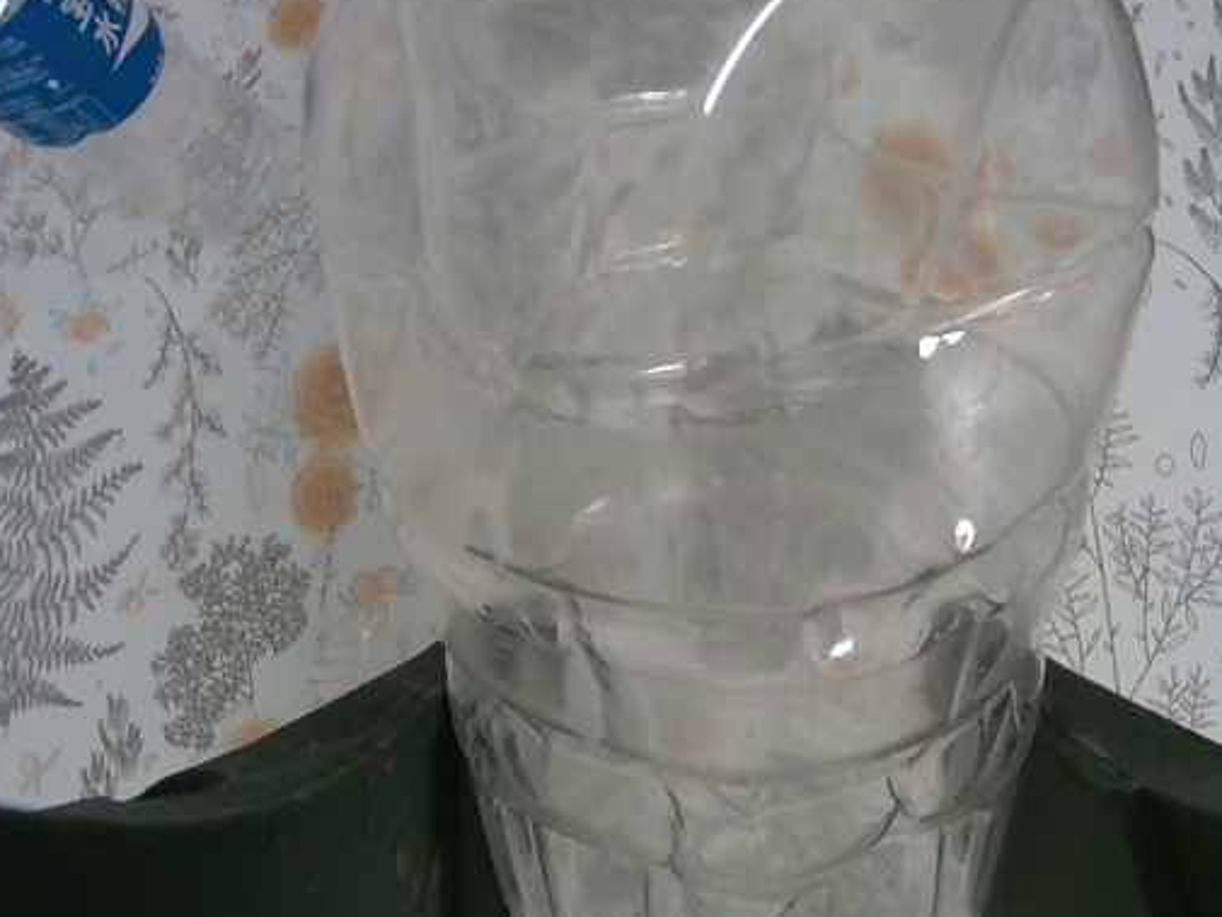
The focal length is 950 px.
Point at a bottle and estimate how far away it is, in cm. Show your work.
Pixel: (81, 73)
Edge pixels: (50, 147), (155, 20)
Size in pixels = sqrt((155 - 50)^2 + (147 - 20)^2) = 165 px
Physical size: about 5.7 cm
Depth = focal length * physical size / size in pixels = 950 * 5.7 / 165 = 32.8 cm
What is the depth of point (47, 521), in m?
0.389
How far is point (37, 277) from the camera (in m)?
0.415
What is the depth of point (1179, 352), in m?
0.307
